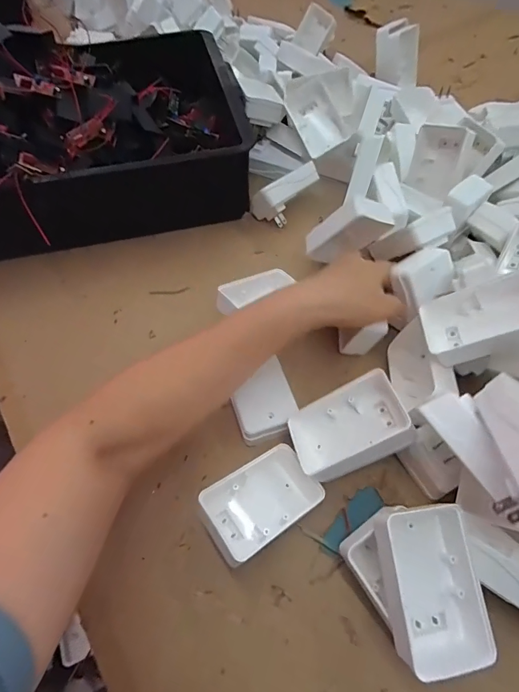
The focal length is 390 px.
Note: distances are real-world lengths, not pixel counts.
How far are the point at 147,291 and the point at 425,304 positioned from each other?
301 mm

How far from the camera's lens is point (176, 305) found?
0.438m

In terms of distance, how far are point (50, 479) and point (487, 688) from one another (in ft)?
1.019

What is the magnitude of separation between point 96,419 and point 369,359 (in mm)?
261

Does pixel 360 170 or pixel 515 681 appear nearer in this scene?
pixel 515 681

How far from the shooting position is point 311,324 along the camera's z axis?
0.315 meters

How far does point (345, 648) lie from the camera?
27.0 cm

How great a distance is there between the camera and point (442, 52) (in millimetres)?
756

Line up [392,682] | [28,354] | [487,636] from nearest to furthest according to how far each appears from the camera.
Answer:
[487,636], [392,682], [28,354]

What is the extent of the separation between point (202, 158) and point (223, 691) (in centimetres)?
46.7

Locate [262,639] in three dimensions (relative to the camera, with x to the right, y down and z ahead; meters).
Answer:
(0.002, 0.208, 0.274)

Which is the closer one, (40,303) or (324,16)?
(40,303)

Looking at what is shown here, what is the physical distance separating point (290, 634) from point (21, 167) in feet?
1.564

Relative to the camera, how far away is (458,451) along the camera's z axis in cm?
25.1

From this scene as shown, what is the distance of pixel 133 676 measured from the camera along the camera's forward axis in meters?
0.266

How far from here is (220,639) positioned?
275mm

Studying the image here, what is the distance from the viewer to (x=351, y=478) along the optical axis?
334 millimetres

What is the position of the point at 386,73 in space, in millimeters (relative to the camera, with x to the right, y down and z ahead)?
(221, -473, 670)

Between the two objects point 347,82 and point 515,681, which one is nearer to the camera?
point 515,681

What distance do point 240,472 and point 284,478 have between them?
4.6cm

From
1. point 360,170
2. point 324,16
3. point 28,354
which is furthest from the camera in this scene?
point 324,16

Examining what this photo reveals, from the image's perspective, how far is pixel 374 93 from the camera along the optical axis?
0.492m

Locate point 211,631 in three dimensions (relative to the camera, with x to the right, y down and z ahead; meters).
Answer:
(-0.034, 0.205, 0.278)
